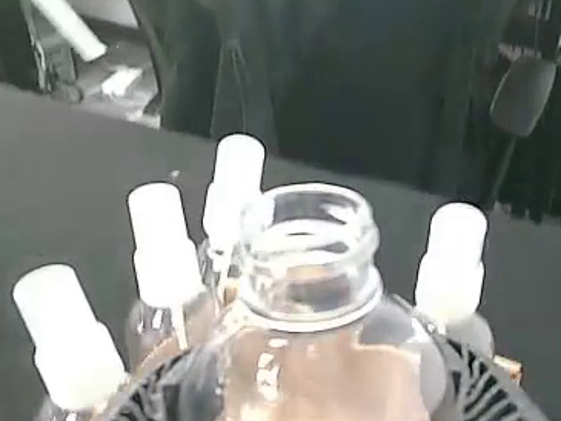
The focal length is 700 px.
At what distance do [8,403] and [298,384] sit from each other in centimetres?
27.9

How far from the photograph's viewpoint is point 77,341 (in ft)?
0.685

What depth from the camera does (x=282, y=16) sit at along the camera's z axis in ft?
2.131

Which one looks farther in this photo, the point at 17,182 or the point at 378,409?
the point at 17,182

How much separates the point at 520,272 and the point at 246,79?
372mm

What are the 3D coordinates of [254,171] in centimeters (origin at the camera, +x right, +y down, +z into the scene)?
(-1.0, -1.5, 27.1)

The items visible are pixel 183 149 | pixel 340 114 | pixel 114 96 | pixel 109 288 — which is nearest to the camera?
pixel 109 288

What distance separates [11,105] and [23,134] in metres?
0.057

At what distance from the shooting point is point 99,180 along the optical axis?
51.4 centimetres

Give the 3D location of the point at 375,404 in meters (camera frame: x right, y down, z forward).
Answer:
(0.015, 0.030, 0.106)

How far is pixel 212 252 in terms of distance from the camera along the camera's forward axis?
0.285m

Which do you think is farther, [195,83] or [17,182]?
[195,83]

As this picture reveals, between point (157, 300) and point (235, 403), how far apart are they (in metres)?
0.154

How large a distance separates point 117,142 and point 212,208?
0.305 meters

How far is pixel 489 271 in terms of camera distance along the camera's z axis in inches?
15.85

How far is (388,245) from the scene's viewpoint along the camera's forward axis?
0.435 meters

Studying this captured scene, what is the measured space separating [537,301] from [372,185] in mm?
154

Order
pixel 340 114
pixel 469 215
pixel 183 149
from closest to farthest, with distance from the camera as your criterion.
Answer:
pixel 469 215 < pixel 183 149 < pixel 340 114

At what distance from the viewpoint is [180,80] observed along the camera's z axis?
0.721 metres

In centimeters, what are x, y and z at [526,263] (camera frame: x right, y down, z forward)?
(14.7, 3.2, 40.6)

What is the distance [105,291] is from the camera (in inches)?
16.26

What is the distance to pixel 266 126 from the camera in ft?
2.361
